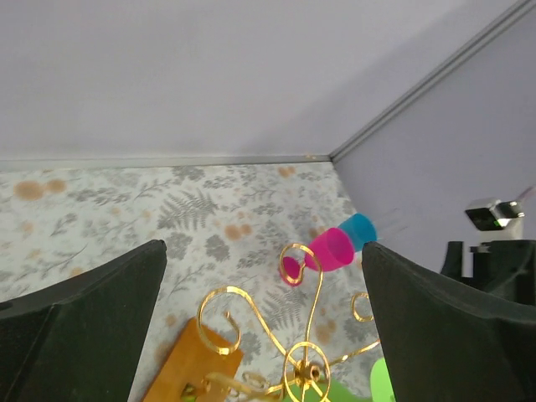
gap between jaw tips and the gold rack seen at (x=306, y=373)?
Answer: about 21 centimeters
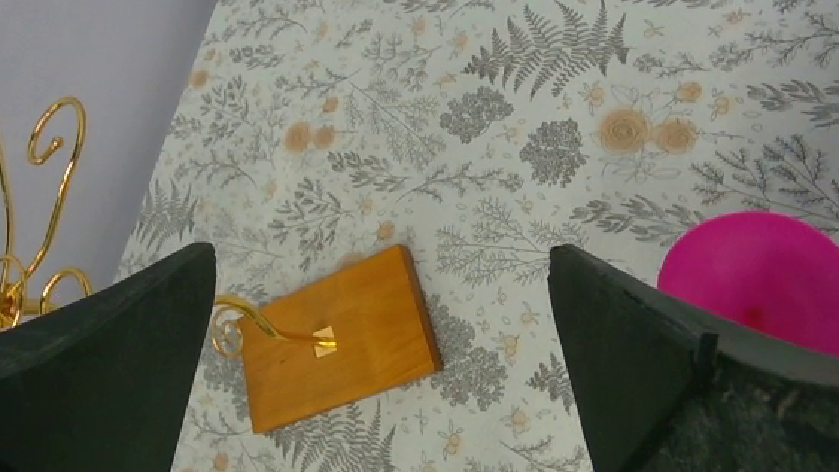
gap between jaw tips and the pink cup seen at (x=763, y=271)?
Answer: about 24 centimeters
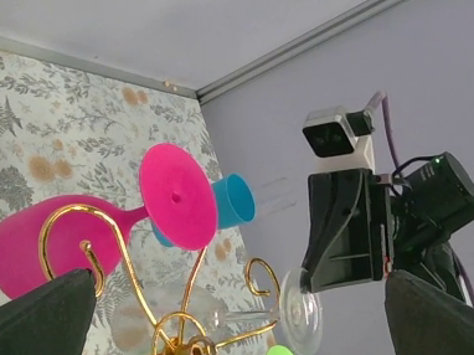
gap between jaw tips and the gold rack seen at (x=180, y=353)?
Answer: about 18 centimeters
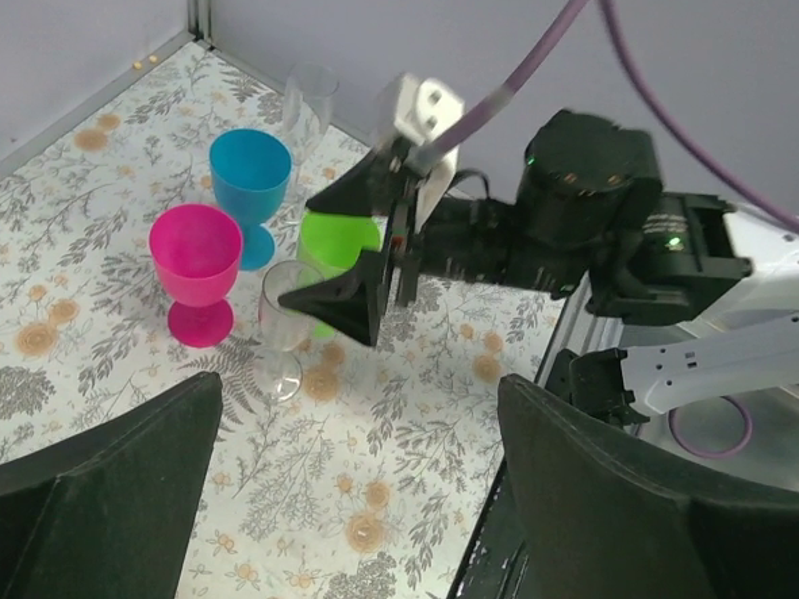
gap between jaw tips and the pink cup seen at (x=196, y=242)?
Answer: about 44 centimeters
